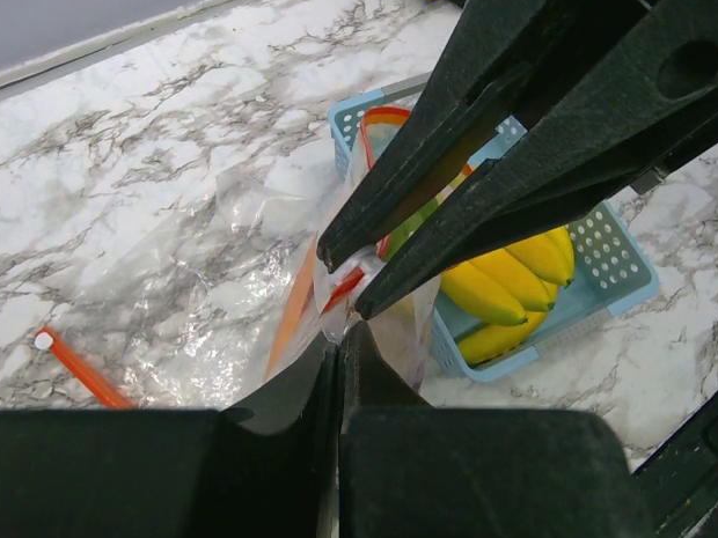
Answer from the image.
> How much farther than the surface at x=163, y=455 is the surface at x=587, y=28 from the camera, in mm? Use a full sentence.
Subtracting the depth of the surface at x=163, y=455 from that of the surface at x=587, y=28 gives 59mm.
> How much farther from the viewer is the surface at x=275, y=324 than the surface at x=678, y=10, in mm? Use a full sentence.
Subtracting the depth of the surface at x=678, y=10 from that of the surface at x=275, y=324 gives 375mm.
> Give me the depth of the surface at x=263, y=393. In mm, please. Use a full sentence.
From the lens, the surface at x=263, y=393 is about 86mm away.
